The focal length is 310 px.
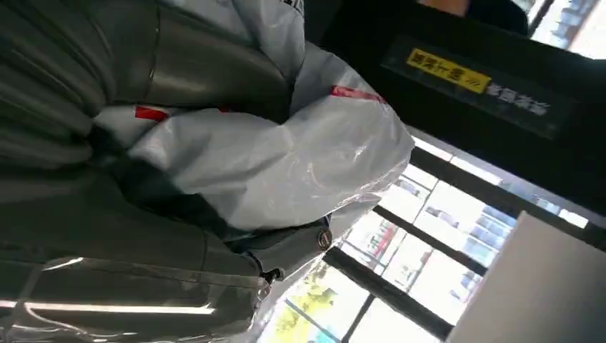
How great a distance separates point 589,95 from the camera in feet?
1.022

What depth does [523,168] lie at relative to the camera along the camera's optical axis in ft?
1.057

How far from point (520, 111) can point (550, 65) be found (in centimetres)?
5.7

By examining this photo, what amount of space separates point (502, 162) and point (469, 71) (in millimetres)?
112

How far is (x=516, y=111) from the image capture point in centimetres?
33.3

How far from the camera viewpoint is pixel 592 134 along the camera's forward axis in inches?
12.03

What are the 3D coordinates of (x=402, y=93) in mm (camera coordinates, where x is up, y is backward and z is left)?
(98, -381, -122)

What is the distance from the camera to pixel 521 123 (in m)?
0.329

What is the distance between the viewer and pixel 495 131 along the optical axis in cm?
33.7

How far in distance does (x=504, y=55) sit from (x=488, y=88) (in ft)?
0.139

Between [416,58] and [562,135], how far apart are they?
6.94 inches

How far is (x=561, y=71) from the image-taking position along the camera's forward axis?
0.324 m

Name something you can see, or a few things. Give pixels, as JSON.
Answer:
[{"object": "bag", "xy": [286, 158]}]

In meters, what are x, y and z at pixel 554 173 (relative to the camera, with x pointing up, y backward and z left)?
(0.000, -0.311, -0.256)

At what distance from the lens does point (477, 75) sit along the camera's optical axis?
1.158 ft
